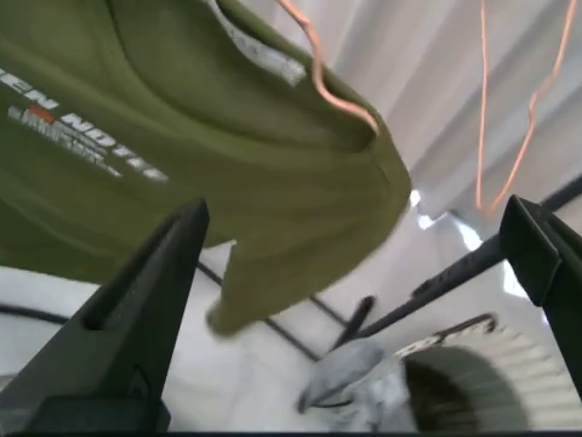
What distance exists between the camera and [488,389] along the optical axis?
933mm

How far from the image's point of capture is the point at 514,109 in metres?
1.043

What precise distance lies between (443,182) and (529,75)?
0.451 m

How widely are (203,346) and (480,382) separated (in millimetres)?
723

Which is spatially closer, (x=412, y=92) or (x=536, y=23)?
(x=536, y=23)

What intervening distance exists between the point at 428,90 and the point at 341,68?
301mm

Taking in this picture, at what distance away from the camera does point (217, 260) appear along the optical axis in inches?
46.74

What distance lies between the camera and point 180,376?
3.332 ft

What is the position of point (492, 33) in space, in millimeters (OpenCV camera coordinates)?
(535, -490, 983)

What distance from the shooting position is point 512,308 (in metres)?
1.359

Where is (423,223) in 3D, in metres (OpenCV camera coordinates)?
(0.507, 0.021, 1.450)

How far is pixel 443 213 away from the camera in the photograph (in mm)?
1408

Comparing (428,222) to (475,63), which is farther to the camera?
(428,222)

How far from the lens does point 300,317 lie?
1.164 meters

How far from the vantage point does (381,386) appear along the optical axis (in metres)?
0.644

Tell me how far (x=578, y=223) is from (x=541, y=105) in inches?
17.75

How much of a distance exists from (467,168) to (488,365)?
2.060ft

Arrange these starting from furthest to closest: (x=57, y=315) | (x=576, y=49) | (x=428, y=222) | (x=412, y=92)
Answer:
(x=428, y=222)
(x=412, y=92)
(x=57, y=315)
(x=576, y=49)

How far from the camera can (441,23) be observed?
1052 millimetres

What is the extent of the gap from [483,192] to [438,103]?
345 mm

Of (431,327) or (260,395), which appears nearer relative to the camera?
(260,395)

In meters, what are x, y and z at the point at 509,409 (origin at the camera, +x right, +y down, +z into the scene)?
(0.532, 0.465, 0.897)

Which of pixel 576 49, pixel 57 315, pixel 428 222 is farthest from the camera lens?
pixel 428 222
